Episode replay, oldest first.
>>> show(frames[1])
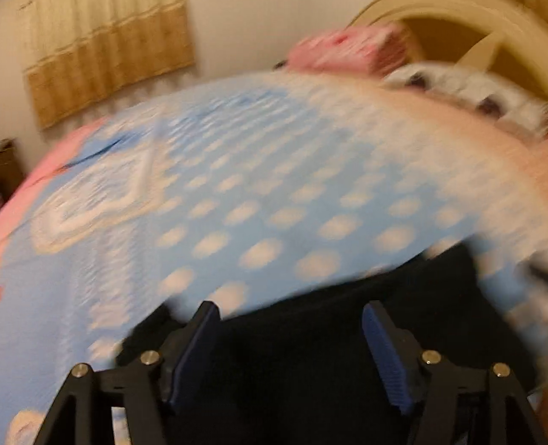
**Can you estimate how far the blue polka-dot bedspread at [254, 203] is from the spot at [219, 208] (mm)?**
~46 mm

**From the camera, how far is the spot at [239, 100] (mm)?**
~754 mm

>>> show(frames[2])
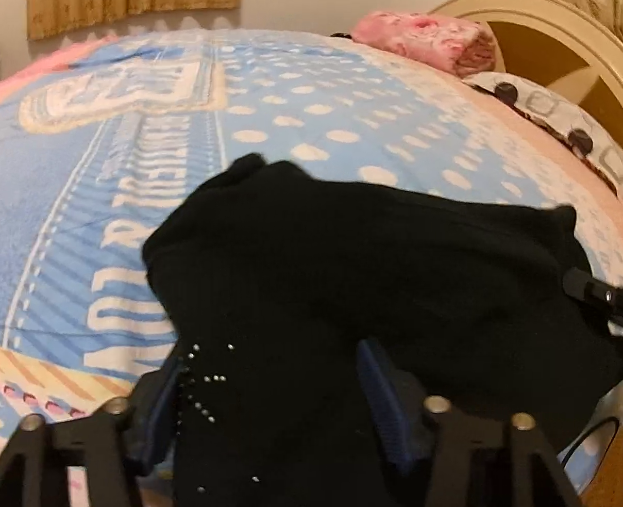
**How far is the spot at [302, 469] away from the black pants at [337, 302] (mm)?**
~63 mm

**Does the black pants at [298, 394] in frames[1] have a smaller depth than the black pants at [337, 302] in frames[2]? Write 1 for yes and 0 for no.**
0

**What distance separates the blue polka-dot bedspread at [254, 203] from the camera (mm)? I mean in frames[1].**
~321 mm

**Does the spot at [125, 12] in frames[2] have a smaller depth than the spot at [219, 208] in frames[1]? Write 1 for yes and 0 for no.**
0

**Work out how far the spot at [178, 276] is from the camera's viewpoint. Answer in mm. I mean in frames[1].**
~249 mm

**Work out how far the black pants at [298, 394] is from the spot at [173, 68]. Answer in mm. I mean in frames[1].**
~2244 mm

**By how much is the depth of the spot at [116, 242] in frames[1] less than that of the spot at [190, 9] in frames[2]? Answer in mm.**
1207 mm

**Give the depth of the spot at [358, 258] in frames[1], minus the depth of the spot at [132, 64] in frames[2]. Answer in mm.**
-203 mm

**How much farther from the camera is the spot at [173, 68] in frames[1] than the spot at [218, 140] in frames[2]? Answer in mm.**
1470 mm

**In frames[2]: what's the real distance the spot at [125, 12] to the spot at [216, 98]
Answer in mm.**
~1968 mm

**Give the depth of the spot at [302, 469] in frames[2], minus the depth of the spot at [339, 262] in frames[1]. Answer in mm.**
-151 mm

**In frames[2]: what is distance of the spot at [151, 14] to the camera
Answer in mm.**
~1428 mm

